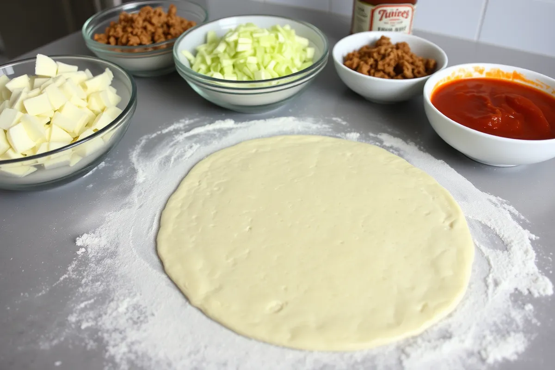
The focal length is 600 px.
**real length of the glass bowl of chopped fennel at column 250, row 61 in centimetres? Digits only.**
19.0

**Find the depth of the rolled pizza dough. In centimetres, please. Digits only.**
60.6

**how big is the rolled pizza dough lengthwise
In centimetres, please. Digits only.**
31.5

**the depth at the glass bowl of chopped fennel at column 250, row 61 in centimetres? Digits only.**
74.1

